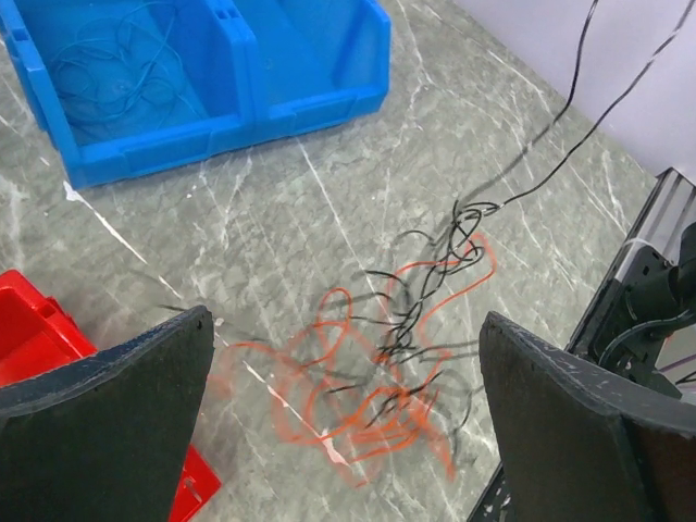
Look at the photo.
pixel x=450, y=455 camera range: 39 centimeters
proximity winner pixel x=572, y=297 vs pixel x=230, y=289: pixel x=230, y=289
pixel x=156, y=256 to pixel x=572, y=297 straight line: 43 centimeters
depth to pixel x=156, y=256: 39 centimeters
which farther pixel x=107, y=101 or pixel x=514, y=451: pixel x=107, y=101
